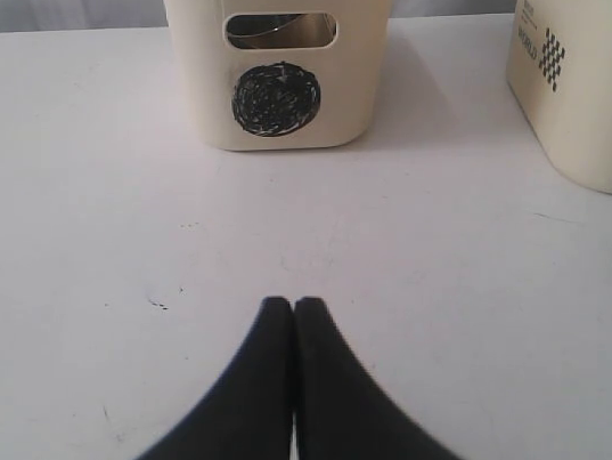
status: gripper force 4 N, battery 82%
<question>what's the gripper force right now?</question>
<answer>4 N</answer>
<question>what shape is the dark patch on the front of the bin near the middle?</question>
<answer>round, like a circle</answer>
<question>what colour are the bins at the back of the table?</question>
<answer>cream or beige</answer>
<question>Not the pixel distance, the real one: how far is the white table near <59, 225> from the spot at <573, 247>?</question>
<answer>Close to 0.344 m.</answer>
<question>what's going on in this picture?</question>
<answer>a dark gripper points out over a pale, scuffed tabletop with two containers near the far edge.</answer>
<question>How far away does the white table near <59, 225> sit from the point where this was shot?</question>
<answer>I'd estimate 0.383 m.</answer>
